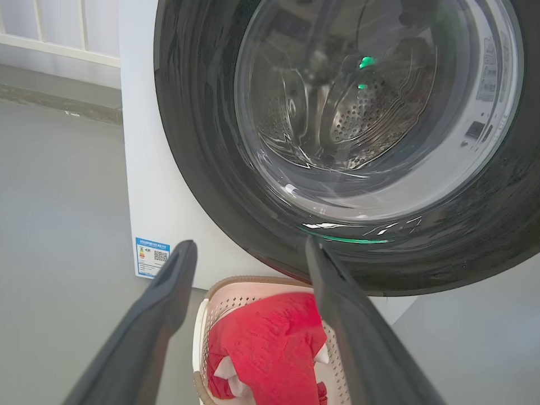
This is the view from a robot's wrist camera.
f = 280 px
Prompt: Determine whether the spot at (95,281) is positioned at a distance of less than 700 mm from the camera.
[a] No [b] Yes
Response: [b] Yes

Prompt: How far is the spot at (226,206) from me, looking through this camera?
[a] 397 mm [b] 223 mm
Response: [a] 397 mm

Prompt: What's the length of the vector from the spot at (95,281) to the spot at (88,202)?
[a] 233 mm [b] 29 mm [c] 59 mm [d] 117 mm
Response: [a] 233 mm

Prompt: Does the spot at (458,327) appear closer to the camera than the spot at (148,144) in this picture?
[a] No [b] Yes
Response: [a] No

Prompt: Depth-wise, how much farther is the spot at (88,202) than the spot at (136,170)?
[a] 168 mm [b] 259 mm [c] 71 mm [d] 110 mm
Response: [b] 259 mm

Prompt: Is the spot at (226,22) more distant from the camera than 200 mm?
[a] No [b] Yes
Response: [b] Yes

